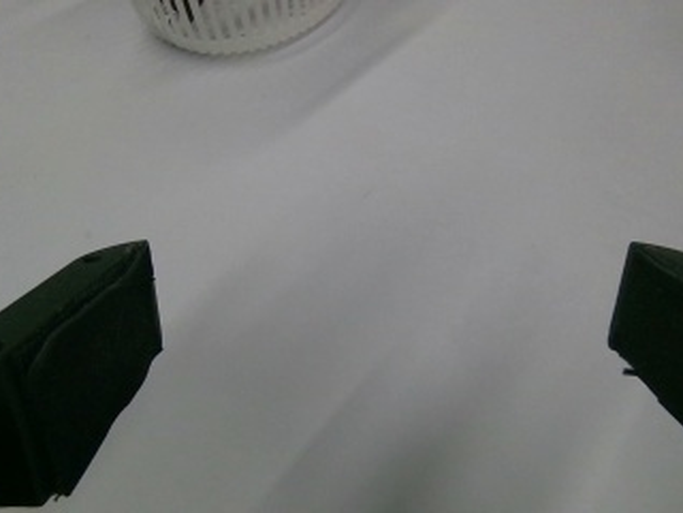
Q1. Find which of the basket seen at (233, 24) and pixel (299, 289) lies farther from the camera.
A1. basket seen at (233, 24)

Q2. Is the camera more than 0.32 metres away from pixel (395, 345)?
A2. No

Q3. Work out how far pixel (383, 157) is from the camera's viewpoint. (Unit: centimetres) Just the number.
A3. 20.2

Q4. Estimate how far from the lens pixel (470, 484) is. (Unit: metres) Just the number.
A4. 0.131

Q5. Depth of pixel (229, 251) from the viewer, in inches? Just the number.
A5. 7.0

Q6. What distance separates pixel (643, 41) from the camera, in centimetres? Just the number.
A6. 24.4

